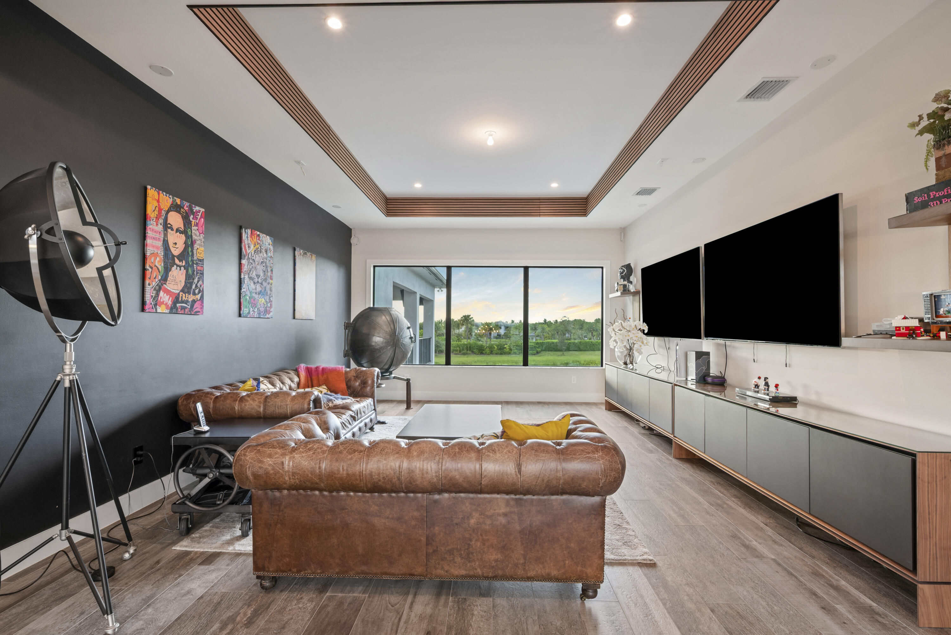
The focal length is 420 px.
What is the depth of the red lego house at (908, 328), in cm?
224.4
